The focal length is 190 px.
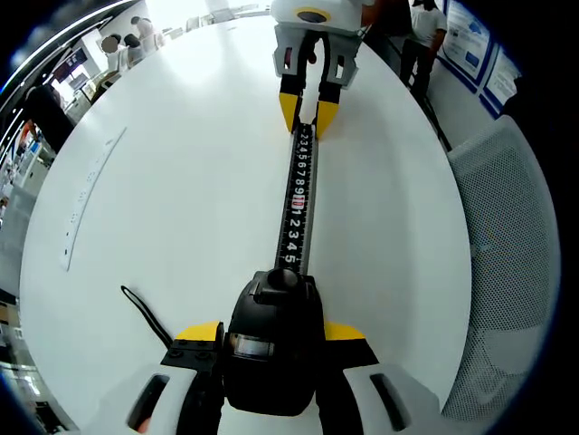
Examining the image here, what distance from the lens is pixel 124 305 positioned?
16.6cm

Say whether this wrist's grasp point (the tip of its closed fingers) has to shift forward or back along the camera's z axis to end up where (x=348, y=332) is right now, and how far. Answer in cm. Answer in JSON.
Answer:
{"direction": "back", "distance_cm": 3.2}

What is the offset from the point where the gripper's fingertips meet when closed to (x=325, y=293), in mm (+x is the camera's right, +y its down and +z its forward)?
(36, -4, 39)

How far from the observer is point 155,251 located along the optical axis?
0.183m

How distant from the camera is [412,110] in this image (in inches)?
8.58

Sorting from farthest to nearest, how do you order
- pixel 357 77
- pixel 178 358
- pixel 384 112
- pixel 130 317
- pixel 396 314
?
pixel 357 77 > pixel 384 112 > pixel 130 317 > pixel 396 314 > pixel 178 358

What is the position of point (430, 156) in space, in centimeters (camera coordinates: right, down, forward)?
(20.5, -9.8, 18.6)

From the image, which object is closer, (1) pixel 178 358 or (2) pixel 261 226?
(1) pixel 178 358

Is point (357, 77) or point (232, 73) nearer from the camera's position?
point (357, 77)

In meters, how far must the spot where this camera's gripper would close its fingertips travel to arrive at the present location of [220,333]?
0.044

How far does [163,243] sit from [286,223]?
0.452ft

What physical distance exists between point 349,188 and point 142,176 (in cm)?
28.0

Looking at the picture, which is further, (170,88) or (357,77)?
(170,88)

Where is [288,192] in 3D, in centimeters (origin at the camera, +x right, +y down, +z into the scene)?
(0.8, -3.3, 17.4)

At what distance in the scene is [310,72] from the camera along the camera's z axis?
0.268 meters

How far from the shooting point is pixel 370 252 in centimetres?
16.0

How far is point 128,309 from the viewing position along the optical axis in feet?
0.538

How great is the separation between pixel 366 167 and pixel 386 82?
25.6cm

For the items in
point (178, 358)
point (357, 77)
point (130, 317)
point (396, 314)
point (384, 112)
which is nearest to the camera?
point (178, 358)

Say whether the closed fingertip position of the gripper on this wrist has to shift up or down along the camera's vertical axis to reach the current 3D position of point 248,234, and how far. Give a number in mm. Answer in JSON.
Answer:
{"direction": "up", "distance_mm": 53}

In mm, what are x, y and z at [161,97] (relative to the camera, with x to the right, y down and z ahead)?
(-279, -311, 312)

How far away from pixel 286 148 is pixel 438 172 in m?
0.202

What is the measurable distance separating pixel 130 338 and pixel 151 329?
0.046 m

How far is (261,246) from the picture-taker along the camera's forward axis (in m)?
0.173

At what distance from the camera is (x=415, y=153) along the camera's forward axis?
18.9 cm

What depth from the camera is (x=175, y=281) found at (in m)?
0.170

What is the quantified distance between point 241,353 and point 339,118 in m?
0.268
